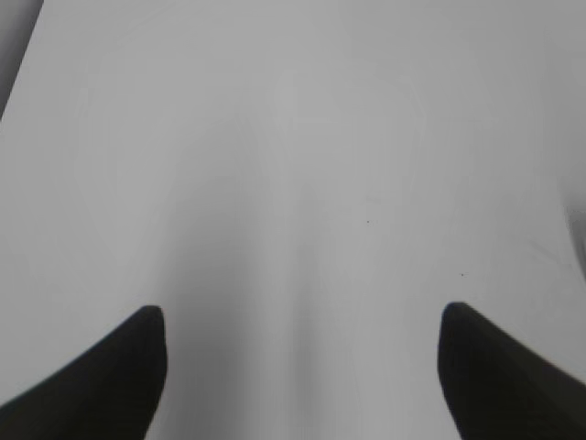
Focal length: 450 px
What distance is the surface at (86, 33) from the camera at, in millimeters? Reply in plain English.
In this image, the depth of the surface at (86, 33) is roughly 556 mm.

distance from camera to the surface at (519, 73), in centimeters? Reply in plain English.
Along the camera's viewing axis, the surface at (519, 73) is 49.3 cm out.

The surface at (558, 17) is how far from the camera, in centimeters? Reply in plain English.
The surface at (558, 17) sits 53.4 cm from the camera.

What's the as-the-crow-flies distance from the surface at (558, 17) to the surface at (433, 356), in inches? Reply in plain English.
The direct distance between the surface at (558, 17) and the surface at (433, 356) works out to 17.1 in.

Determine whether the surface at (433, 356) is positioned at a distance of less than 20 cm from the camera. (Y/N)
N

